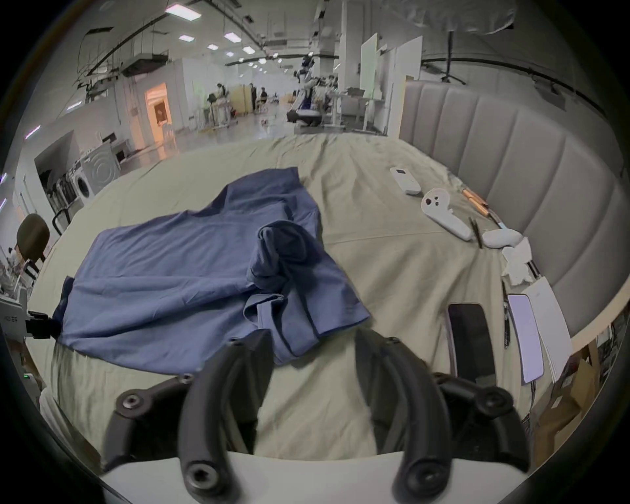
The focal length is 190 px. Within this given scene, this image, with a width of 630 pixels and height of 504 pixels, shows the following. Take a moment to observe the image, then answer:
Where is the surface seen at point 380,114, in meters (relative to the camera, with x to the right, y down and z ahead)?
(1.258, -2.682, 2.839)

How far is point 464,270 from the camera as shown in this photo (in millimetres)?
244

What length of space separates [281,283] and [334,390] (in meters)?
0.131

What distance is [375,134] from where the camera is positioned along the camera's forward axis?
2936mm

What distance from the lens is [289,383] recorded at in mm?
153

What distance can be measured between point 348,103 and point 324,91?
119.7 cm

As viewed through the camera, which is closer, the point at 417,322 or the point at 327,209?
the point at 417,322

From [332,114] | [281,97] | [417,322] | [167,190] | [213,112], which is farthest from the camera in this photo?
[281,97]

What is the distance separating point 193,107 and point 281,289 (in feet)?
24.380

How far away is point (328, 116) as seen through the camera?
3.574 m

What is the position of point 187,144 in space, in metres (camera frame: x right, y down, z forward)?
(-3.041, -2.559, 3.255)

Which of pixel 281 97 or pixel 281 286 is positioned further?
pixel 281 97

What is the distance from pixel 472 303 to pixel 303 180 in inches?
16.56

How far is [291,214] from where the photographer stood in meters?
0.321

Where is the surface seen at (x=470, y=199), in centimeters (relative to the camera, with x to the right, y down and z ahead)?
(44.8, -15.3, 40.3)

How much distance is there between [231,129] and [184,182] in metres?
4.665

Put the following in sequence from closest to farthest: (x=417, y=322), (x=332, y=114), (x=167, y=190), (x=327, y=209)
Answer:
1. (x=417, y=322)
2. (x=327, y=209)
3. (x=167, y=190)
4. (x=332, y=114)

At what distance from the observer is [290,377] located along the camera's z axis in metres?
0.157

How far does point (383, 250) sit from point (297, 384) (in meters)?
0.218

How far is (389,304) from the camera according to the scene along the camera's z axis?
21.3cm

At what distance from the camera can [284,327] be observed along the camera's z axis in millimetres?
177

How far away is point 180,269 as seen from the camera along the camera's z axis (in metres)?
0.241

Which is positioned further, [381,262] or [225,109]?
[225,109]
